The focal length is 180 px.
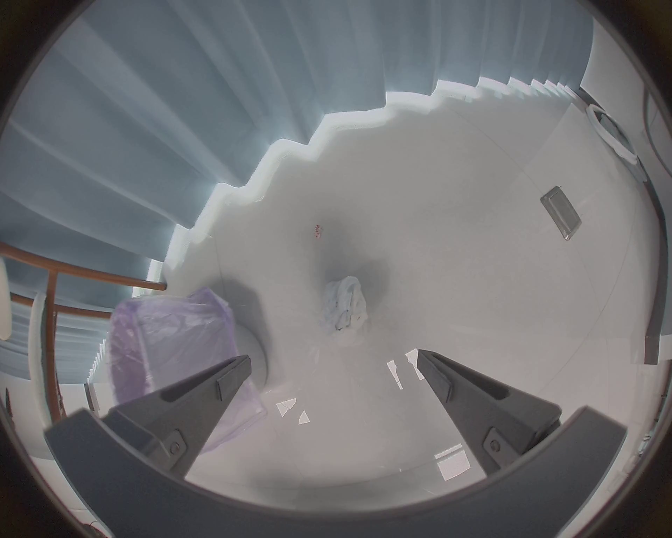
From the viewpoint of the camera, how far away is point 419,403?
9.73 inches

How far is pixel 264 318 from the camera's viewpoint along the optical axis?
14.10 inches

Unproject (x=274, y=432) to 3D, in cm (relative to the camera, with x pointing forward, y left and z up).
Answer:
(28.8, 12.9, -34.3)

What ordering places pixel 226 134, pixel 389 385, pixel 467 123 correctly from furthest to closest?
1. pixel 467 123
2. pixel 226 134
3. pixel 389 385

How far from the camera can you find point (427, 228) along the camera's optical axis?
322 mm

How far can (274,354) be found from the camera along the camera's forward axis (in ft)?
1.09

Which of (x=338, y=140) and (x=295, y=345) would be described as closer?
(x=295, y=345)

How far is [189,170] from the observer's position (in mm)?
370

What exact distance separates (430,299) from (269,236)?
0.36m

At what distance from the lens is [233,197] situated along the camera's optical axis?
48.4 centimetres

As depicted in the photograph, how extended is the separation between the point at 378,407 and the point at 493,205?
17.97 inches

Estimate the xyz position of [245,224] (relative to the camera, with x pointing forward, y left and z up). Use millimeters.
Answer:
(440, 236, 117)

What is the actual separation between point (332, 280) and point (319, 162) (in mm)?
312

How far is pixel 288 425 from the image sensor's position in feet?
0.94

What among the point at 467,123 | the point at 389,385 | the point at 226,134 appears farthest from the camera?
the point at 467,123

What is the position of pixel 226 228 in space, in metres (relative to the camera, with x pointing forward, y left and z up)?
(0.457, 0.305, 0.113)

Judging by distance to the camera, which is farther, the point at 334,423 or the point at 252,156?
the point at 252,156

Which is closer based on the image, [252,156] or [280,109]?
[280,109]

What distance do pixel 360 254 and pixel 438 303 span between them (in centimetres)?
16.7

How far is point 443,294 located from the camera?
28.6cm

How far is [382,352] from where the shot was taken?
0.944 feet

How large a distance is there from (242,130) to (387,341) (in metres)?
0.57

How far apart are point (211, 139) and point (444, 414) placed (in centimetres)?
69.6
